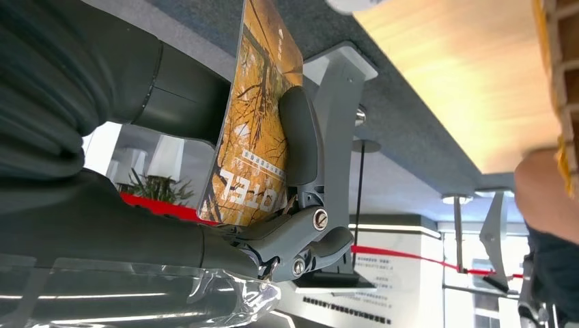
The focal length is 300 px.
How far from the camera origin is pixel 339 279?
3.805ft

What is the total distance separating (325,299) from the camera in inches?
247.44

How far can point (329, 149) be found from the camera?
1.345 m

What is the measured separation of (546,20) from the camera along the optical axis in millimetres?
125
